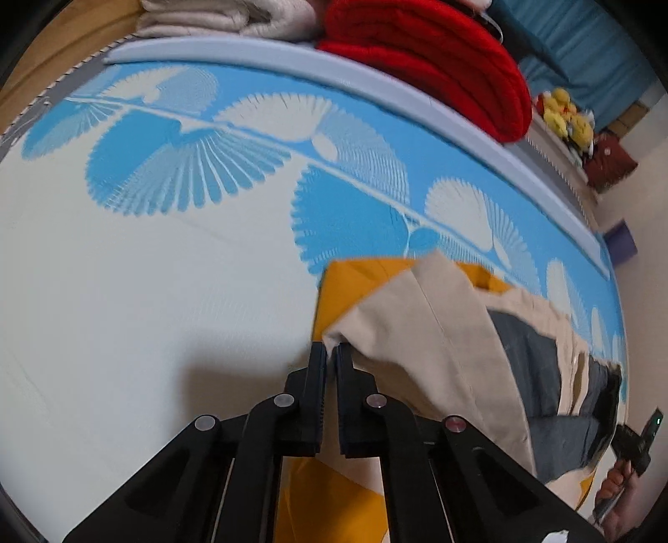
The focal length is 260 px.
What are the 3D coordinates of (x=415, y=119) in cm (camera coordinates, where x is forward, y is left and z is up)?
(39.5, -15.6, 31.0)

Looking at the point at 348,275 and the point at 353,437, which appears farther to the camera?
the point at 348,275

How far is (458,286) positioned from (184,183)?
258 millimetres

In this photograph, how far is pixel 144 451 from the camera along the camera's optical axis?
4.84 inches

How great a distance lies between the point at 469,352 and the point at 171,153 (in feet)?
1.094

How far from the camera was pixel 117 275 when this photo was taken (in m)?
0.162

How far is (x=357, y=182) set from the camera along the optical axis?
277 mm

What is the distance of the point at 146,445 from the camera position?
0.415ft

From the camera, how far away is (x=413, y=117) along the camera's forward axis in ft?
1.292

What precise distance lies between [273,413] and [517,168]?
70.6 cm

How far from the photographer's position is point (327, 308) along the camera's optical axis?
19.6cm

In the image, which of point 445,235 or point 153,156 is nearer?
point 153,156

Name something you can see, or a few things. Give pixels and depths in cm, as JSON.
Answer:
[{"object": "blue-and-white fan-print mat", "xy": [175, 267], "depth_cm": 18.2}]

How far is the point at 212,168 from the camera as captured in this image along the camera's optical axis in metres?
0.226

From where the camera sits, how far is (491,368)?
0.138 meters

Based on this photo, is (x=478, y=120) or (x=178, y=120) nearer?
(x=178, y=120)

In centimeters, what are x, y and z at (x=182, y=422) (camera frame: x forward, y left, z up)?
(14.4, 10.9, -10.1)

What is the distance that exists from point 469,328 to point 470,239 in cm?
20.9
